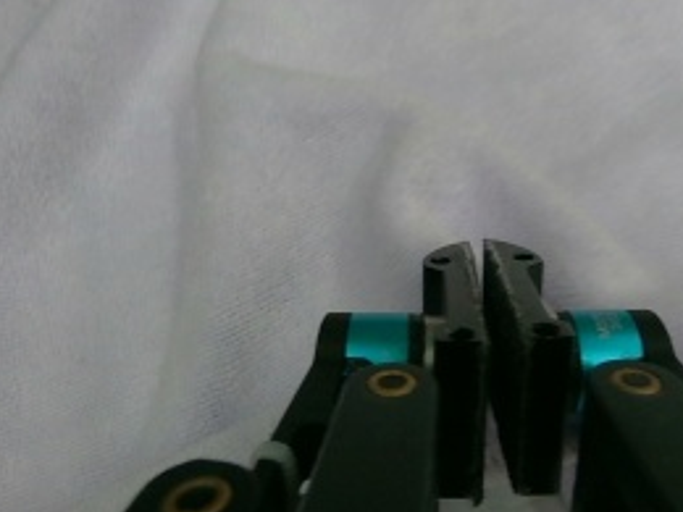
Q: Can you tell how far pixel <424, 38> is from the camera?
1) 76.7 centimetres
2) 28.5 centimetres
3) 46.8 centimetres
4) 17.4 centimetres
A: 4) 17.4 centimetres
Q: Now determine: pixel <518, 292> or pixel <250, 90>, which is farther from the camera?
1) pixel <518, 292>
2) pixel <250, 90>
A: 2) pixel <250, 90>
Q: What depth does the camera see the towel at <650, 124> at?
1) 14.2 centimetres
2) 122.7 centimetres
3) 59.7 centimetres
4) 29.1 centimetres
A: 1) 14.2 centimetres
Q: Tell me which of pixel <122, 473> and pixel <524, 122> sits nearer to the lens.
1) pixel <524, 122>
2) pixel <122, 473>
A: 2) pixel <122, 473>
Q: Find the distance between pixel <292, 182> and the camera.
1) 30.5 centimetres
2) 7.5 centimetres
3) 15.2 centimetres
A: 3) 15.2 centimetres
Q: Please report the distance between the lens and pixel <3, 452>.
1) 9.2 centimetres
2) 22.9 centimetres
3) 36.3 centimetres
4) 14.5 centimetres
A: 4) 14.5 centimetres
